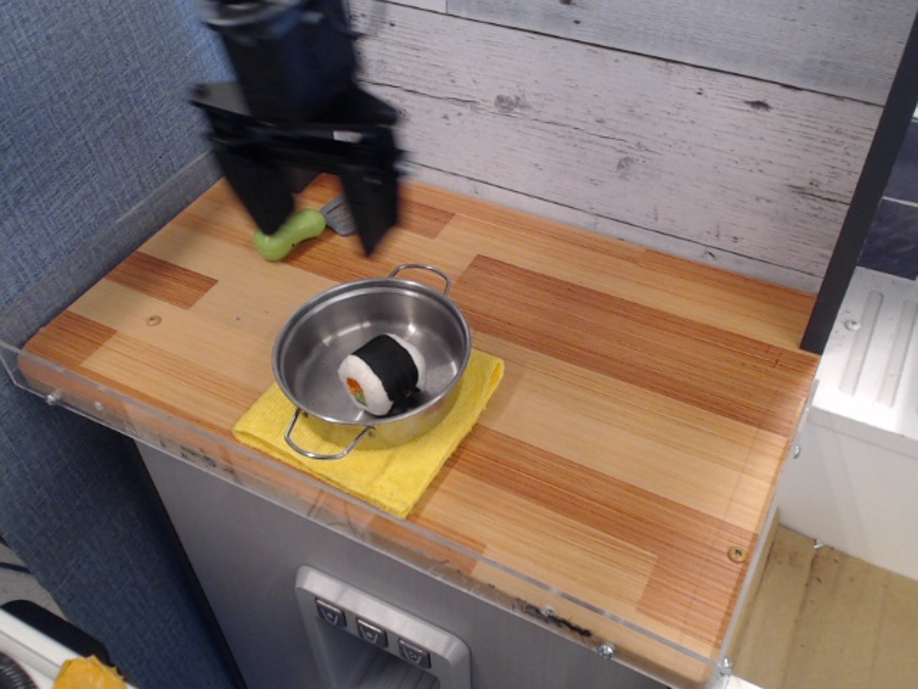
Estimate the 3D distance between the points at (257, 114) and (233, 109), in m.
0.015
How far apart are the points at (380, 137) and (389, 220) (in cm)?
5.3
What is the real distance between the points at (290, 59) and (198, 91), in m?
0.066
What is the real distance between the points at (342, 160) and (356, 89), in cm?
2.9
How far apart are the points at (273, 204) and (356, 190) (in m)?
0.067
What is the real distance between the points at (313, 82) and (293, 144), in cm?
3.3
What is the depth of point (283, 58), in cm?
32.3
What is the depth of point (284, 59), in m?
0.324
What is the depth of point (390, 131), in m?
0.334
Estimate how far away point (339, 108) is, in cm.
34.6
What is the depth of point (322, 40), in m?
0.341
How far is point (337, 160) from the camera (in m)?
0.358
